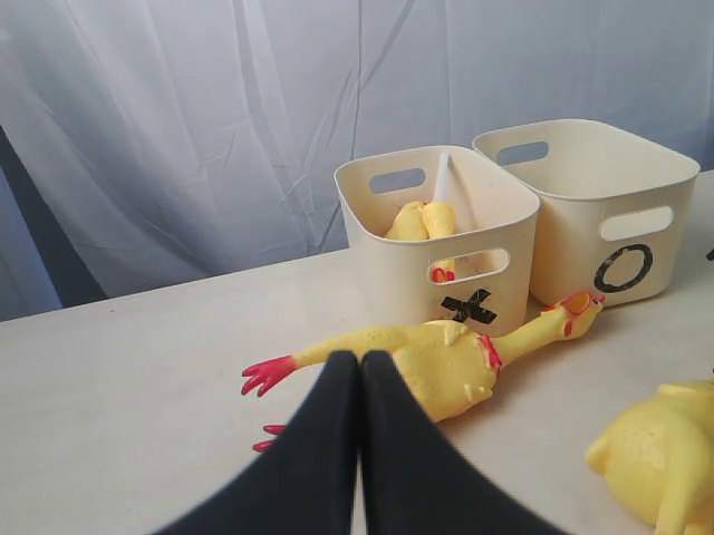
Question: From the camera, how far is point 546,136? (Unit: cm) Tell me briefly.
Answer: I'd estimate 76.5 cm.

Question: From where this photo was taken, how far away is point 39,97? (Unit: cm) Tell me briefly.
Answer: Approximately 81.6 cm.

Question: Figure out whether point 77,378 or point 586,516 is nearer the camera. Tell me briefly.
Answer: The closer one is point 586,516.

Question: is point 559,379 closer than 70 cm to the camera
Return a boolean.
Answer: true

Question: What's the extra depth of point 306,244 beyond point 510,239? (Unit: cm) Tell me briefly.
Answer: About 45.5 cm further away.

